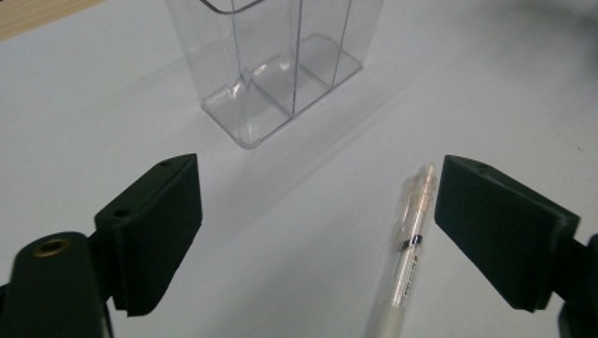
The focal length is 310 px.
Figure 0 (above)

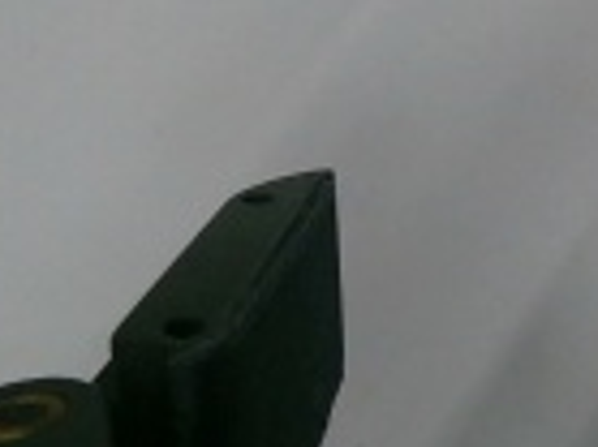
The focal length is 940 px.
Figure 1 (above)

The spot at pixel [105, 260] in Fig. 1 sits 0.16 metres from the camera.
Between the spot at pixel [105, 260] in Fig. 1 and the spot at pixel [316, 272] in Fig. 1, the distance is 0.07 metres.
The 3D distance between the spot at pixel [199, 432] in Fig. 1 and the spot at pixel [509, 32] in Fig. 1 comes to 0.10 metres.
